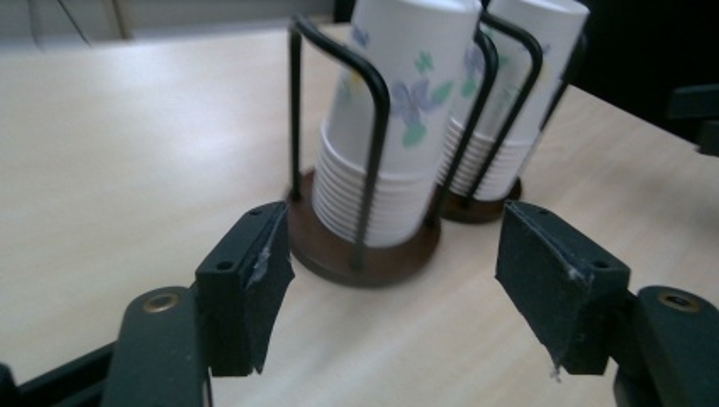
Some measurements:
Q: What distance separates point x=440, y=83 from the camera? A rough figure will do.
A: 16 centimetres
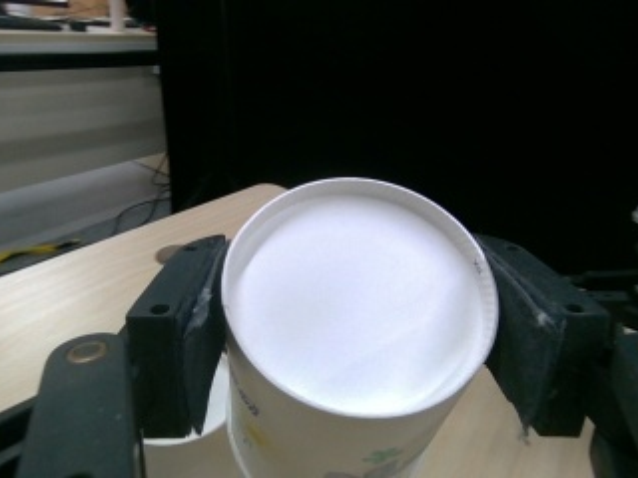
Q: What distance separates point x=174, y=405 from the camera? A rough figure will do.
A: 7 centimetres
